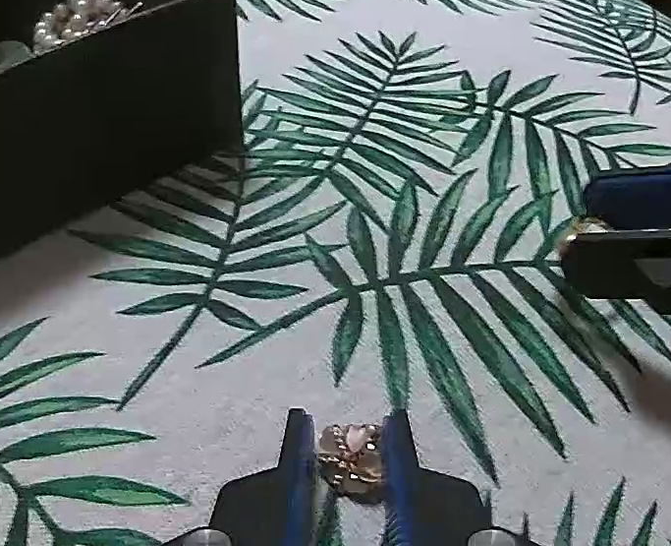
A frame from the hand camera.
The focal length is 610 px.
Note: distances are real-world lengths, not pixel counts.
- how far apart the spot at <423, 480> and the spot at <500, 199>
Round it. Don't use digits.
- eleven centimetres
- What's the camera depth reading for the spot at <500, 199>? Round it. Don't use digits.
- eighteen centimetres
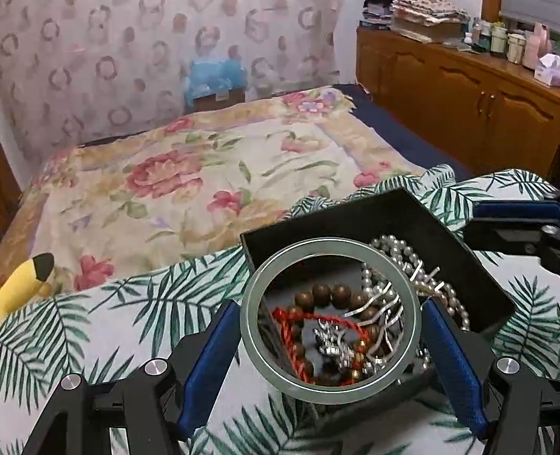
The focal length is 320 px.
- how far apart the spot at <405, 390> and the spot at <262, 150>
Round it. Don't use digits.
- ninety-three centimetres
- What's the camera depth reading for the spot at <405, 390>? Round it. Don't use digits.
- fourteen centimetres
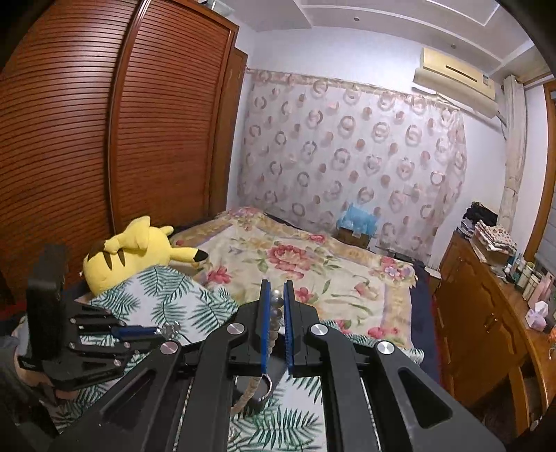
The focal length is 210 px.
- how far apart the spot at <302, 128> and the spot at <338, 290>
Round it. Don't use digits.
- one hundred sixty-one centimetres
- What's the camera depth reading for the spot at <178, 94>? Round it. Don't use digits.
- eighty-eight centimetres
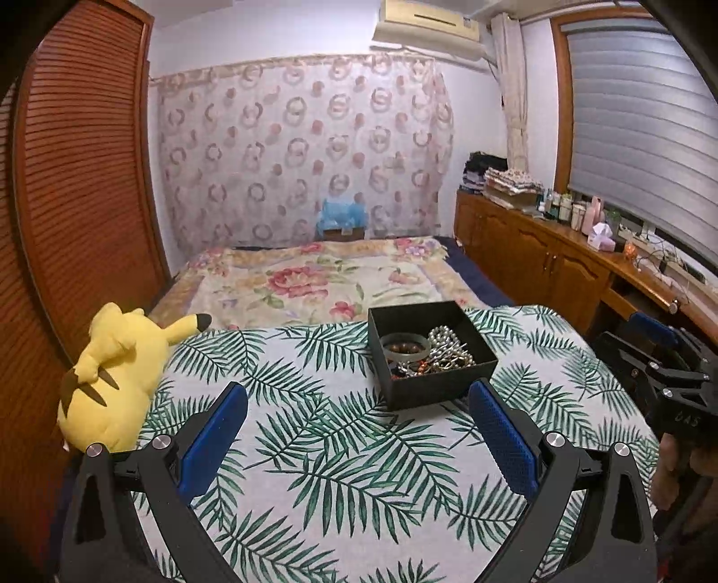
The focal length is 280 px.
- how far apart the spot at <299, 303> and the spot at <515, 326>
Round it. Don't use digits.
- seventy-six centimetres
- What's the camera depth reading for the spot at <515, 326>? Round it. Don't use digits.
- forty-two centimetres
